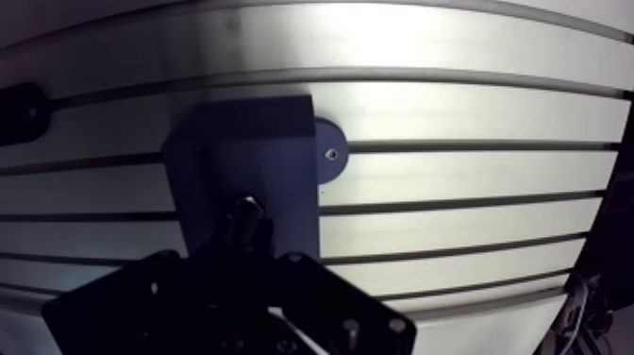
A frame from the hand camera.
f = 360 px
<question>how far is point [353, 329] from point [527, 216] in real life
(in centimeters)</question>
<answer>Around 25.5 centimeters.</answer>
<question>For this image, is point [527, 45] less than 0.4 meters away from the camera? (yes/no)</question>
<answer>Yes</answer>
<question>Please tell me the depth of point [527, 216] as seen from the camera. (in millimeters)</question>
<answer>277 millimeters from the camera.</answer>
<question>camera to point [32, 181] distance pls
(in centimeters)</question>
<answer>24.3 centimeters, roughly.</answer>
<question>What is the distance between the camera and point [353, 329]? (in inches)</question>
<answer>Close to 3.7 inches.</answer>
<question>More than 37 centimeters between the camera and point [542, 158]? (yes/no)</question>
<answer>No</answer>
